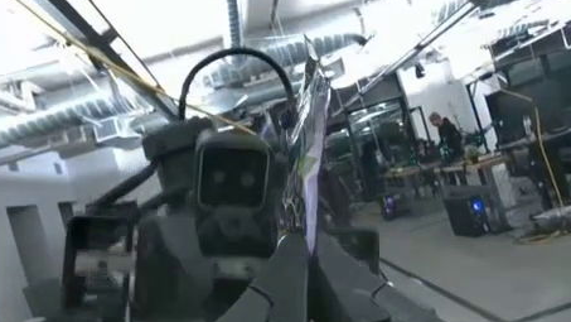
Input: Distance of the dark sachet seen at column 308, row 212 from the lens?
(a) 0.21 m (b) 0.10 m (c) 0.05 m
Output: (b) 0.10 m
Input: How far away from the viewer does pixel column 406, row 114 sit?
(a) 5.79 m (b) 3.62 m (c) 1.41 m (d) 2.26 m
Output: (a) 5.79 m
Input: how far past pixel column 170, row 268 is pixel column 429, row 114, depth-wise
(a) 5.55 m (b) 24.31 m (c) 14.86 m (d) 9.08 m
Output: (a) 5.55 m
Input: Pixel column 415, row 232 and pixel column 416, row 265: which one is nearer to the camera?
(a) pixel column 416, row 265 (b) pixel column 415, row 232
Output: (a) pixel column 416, row 265
